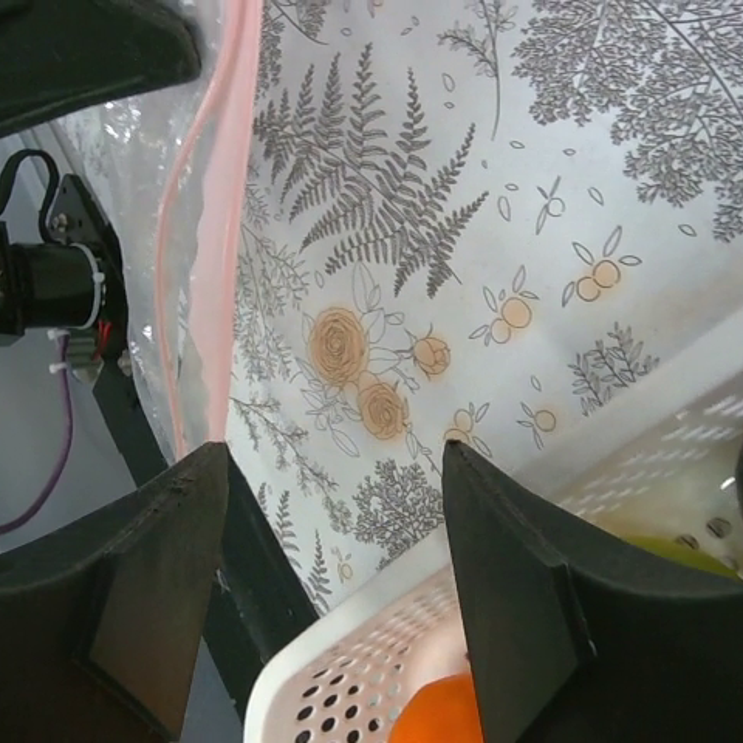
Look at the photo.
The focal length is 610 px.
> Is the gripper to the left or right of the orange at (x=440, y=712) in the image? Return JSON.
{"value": "left"}
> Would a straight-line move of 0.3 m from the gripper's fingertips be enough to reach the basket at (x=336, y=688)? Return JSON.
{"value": true}
